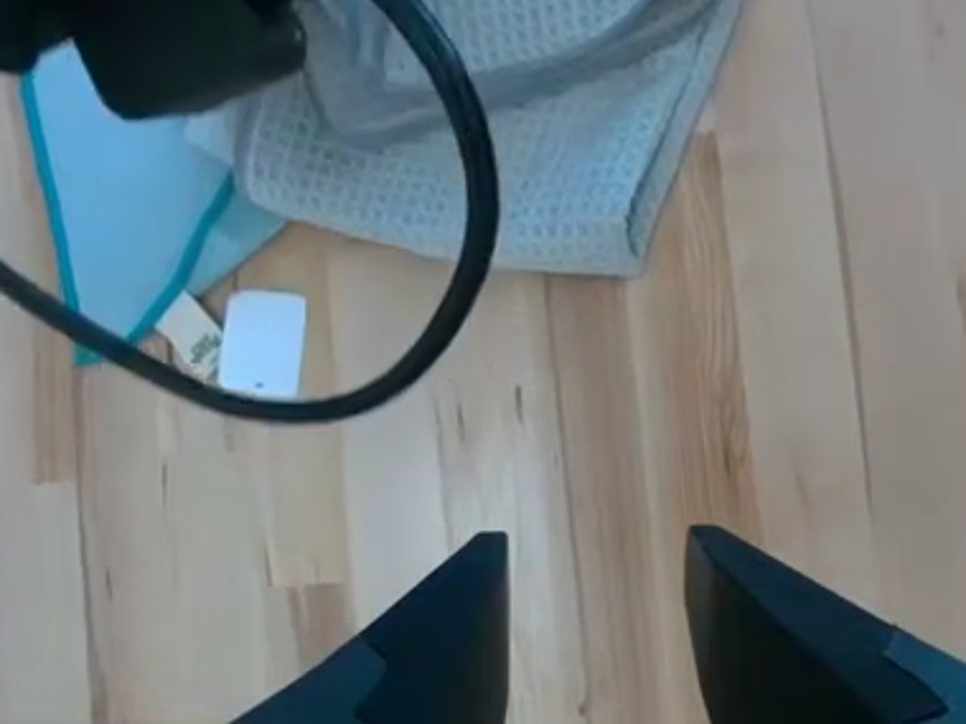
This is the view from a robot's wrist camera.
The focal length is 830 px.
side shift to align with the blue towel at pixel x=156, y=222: left: 7.1 inches
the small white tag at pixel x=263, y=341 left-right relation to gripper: left
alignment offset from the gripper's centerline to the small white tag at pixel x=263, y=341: left: 4.9 inches, down: 1.5 inches
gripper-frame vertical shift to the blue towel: up: 0.5 inches
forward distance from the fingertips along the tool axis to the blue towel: 11.6 inches
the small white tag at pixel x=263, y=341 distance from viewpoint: 14.6 inches
